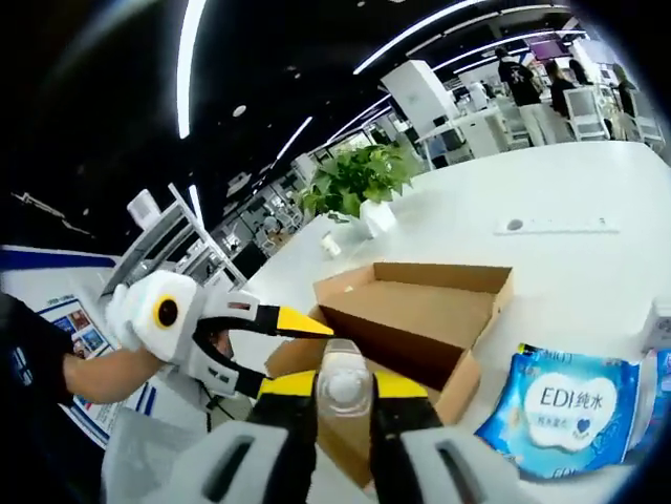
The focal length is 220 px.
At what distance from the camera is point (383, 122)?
5069 mm

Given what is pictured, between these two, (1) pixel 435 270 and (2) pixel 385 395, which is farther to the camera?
(1) pixel 435 270

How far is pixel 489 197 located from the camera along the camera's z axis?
48.3 cm

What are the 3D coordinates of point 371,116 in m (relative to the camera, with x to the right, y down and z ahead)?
(0.758, -4.355, 5.126)

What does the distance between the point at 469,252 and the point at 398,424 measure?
41.6 centimetres

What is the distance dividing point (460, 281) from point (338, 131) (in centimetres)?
651.2

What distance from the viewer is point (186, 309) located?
0.502ft

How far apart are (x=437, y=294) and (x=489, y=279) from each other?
85mm

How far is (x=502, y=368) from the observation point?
19.7cm

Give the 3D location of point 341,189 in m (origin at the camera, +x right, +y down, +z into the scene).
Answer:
(-0.010, -0.240, 0.630)

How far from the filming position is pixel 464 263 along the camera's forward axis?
380 millimetres

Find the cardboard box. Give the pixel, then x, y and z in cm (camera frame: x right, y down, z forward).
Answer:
[415,319], at (8.5, 6.0, 25.3)

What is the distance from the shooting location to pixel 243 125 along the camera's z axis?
9.663 feet

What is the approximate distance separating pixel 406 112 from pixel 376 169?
511.0cm

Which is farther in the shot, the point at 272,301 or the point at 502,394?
the point at 272,301

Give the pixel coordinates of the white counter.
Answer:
[587,200]

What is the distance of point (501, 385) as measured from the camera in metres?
0.181

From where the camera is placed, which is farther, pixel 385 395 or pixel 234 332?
pixel 234 332

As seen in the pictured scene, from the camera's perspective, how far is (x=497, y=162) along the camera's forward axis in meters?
0.611
